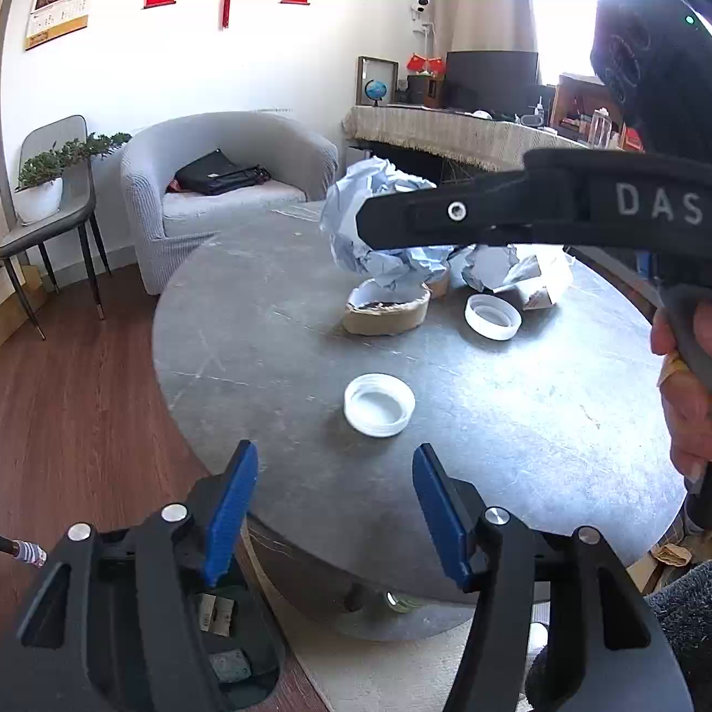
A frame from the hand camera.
Can you estimate how wide the white lid near <380, 404> actually is? In mm, please.
=> 32mm.
